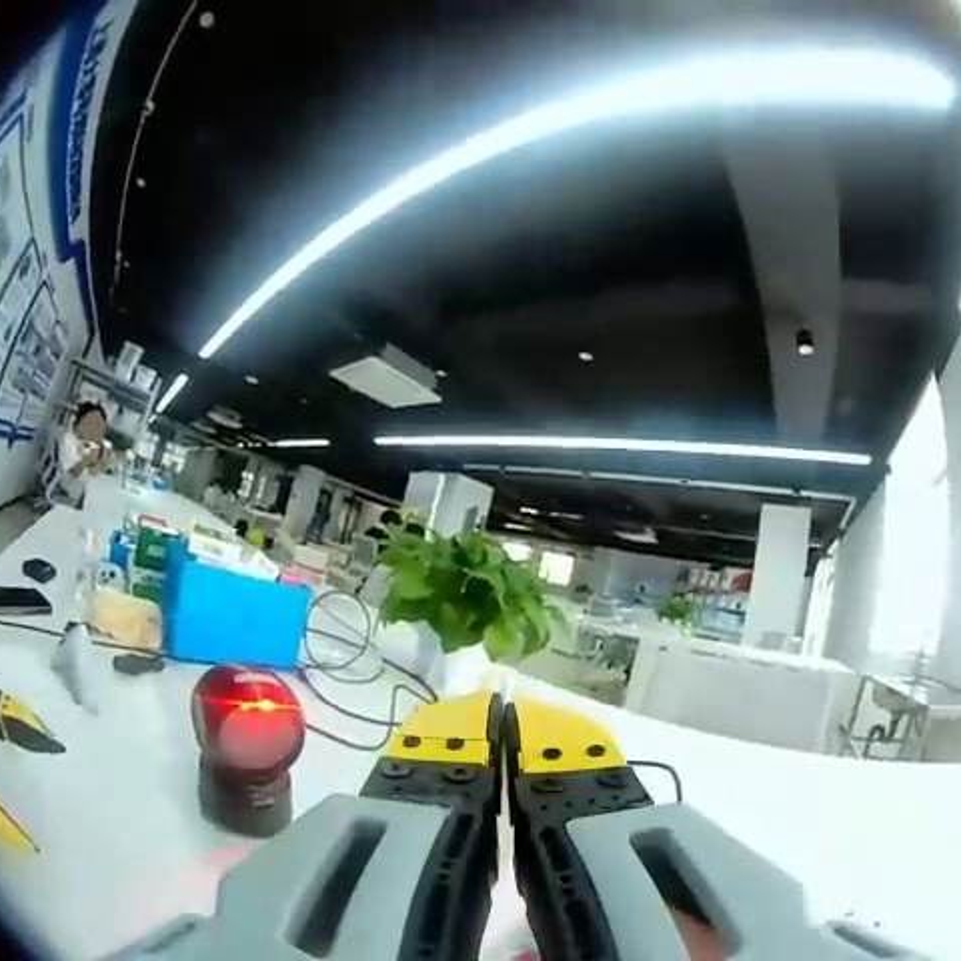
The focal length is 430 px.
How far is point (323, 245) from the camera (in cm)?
208.9
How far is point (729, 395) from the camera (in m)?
2.98
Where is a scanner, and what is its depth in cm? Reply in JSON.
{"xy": [249, 747], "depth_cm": 21.3}
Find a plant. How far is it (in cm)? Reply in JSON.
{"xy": [469, 595], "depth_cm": 70.2}
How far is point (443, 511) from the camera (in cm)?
500.0
